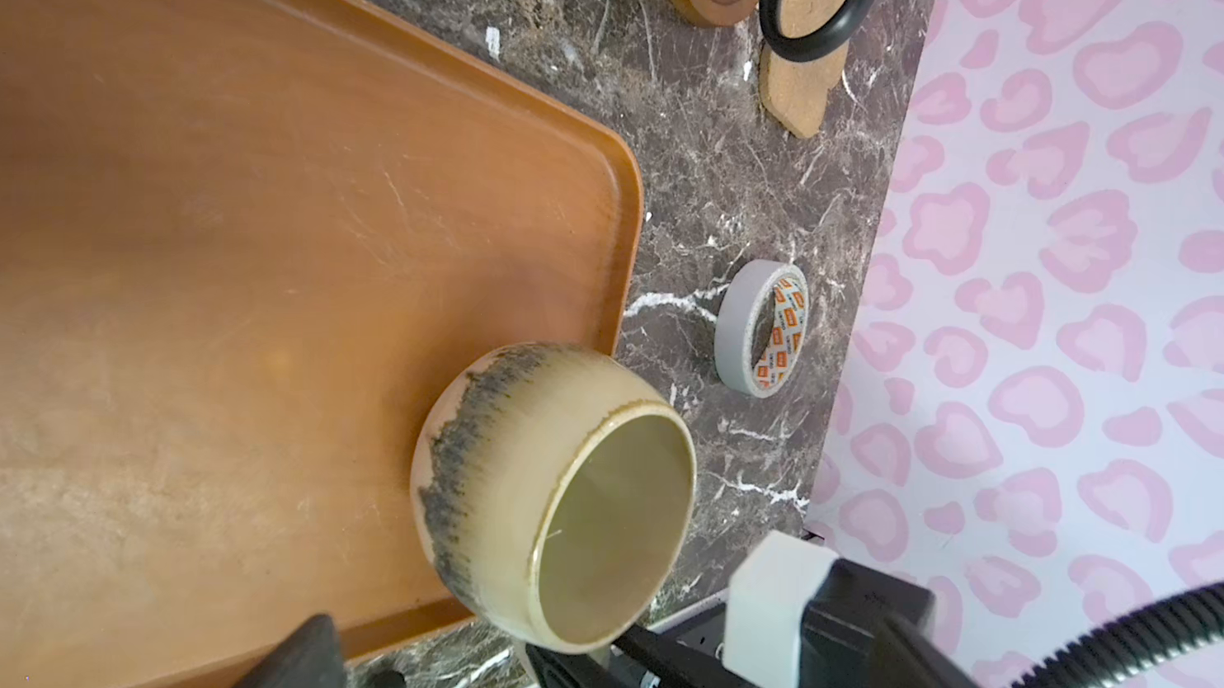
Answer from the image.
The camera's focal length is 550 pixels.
Q1. From this photo, how wide is the speckled white cup located at (x=556, y=457)?
A) 11.1cm
B) 5.9cm
A1. A

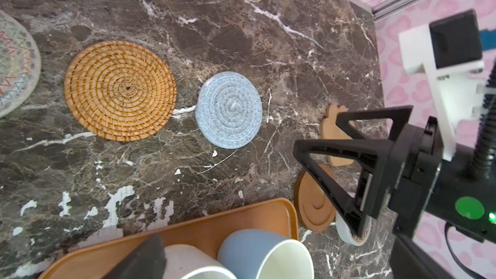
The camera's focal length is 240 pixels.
Q2. From this photo, how wide is the grey-blue woven coaster located at (x=229, y=112)?
A) 34.8cm
B) 10.2cm
C) 64.1cm
D) 18.9cm
A2. B

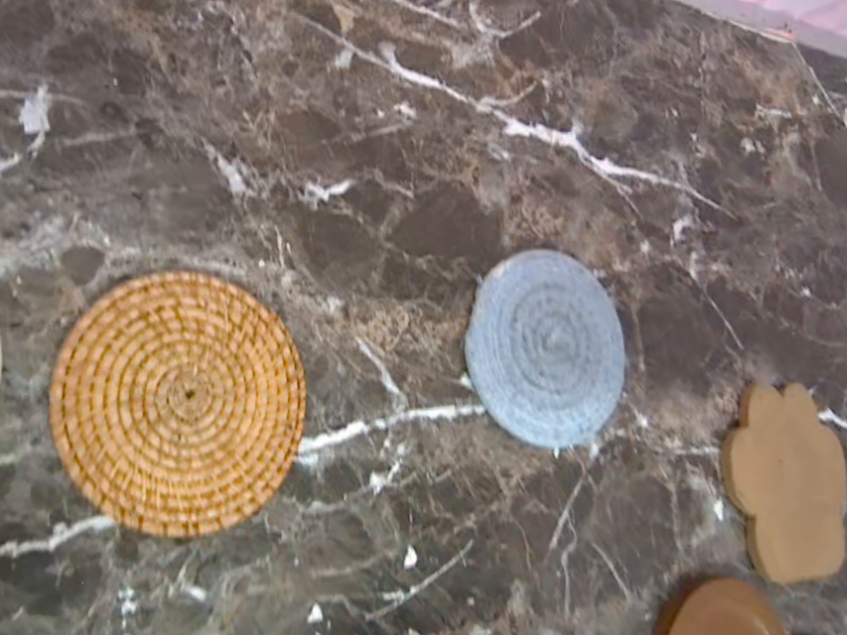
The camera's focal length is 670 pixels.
Q3. From this photo, how wide is the tan rattan round coaster located at (x=180, y=366)?
A) 10.4cm
B) 6.9cm
A3. A

